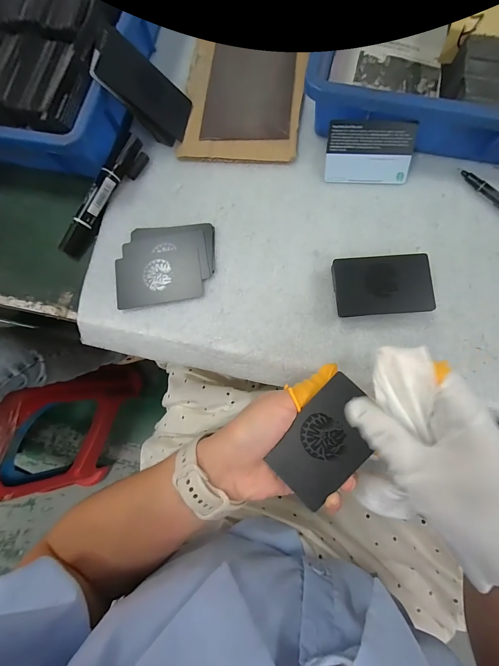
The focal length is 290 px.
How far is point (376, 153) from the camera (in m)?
0.287
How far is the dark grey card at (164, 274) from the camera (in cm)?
28.9
